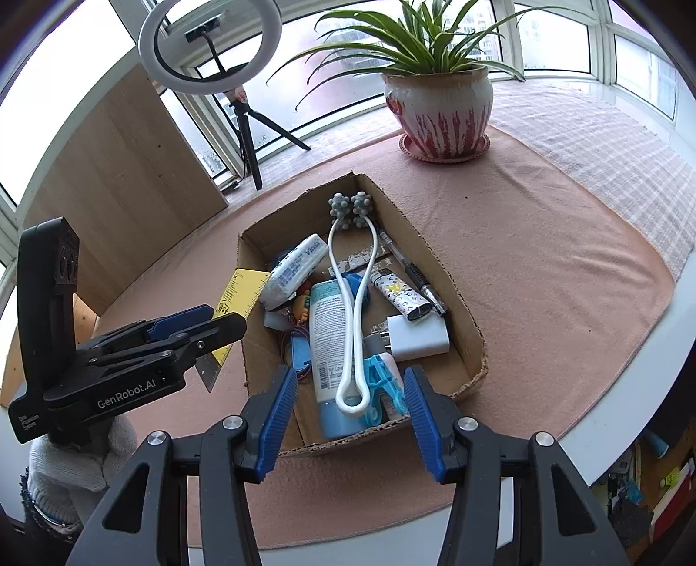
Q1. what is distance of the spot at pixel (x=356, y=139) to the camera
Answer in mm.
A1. roughly 476 mm

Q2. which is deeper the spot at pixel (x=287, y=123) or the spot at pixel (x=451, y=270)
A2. the spot at pixel (x=287, y=123)

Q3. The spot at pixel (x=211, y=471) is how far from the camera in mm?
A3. roughly 53 mm

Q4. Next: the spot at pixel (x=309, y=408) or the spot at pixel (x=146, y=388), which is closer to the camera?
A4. the spot at pixel (x=146, y=388)

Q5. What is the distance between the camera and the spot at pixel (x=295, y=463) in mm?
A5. roughly 209 mm

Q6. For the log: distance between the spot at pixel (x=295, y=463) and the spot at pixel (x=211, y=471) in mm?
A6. roughly 188 mm

